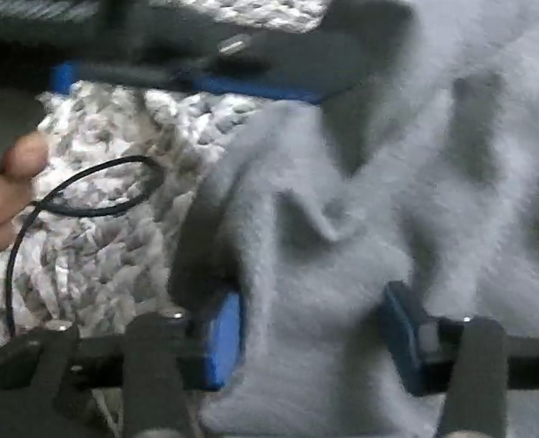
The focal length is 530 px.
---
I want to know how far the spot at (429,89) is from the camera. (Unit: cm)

21.0 cm.

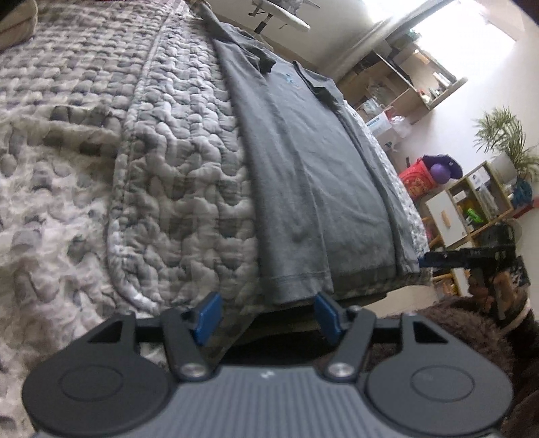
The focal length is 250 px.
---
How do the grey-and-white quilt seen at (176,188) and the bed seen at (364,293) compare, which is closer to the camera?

The grey-and-white quilt.

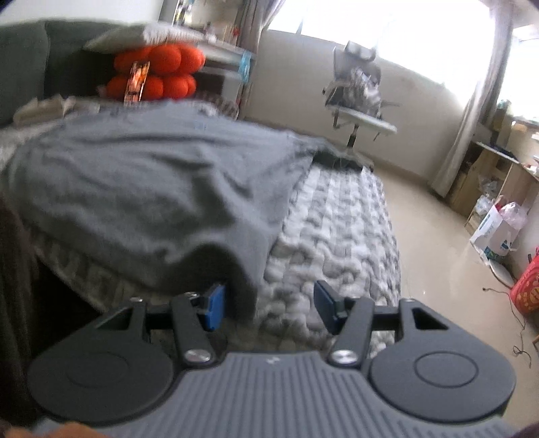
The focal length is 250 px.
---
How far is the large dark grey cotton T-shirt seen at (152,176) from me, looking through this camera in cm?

26.5 cm.

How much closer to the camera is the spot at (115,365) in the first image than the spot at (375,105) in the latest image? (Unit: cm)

160.2 cm.

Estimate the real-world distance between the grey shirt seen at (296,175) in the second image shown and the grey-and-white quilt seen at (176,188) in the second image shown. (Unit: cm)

12.6 cm.

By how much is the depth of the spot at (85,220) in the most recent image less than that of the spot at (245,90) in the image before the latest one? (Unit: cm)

7.2 cm.

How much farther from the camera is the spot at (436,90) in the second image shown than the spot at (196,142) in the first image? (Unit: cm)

146.2 cm.

